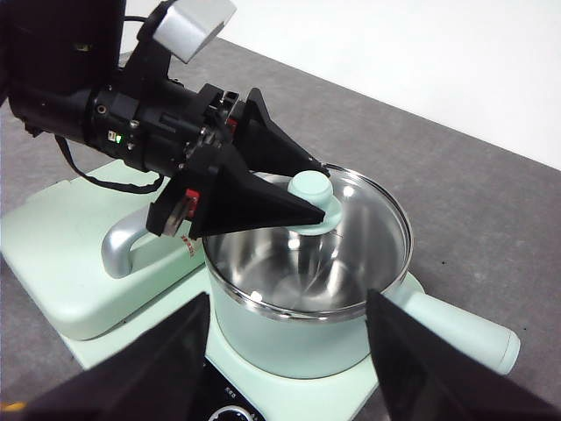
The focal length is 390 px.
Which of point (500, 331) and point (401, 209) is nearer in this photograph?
point (500, 331)

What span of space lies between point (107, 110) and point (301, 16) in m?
0.677

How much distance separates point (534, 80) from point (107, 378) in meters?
0.680

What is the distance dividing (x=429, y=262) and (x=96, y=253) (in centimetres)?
35.5

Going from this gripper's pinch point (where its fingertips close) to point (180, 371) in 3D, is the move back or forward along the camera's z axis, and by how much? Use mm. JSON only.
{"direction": "back", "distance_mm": 28}

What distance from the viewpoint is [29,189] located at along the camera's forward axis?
1.768ft

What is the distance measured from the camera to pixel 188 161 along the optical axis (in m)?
0.216

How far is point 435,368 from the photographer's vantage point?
0.078 m

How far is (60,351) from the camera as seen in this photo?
37.1 cm

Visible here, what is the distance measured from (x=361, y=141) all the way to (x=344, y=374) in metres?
0.431

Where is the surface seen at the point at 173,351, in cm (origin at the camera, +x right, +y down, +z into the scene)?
(-2.6, 3.2, 9.1)

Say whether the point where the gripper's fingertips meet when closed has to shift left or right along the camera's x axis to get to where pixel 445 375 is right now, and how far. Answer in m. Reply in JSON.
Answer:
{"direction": "right", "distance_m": 0.029}

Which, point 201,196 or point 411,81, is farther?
point 411,81

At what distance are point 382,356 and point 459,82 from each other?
0.658 meters

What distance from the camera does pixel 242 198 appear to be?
23.4 centimetres

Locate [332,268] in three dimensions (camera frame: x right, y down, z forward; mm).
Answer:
(38, 50, 332)

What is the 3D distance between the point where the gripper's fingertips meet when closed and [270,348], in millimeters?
174

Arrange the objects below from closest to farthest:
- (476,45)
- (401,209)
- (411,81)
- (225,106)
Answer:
1. (225,106)
2. (401,209)
3. (476,45)
4. (411,81)

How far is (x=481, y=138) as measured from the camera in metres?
0.673

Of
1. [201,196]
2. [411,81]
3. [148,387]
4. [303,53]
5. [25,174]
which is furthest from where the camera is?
[303,53]

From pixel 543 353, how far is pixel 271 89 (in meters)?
0.622

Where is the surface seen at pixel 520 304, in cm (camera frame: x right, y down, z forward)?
(24.9, 10.2, 42.5)

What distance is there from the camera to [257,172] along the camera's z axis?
0.304 metres

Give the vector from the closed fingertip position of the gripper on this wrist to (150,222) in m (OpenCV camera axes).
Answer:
(-0.082, -0.022, 0.109)

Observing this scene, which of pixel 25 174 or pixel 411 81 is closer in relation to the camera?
pixel 25 174

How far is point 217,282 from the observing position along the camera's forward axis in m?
0.274

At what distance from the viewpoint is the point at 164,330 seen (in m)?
0.095
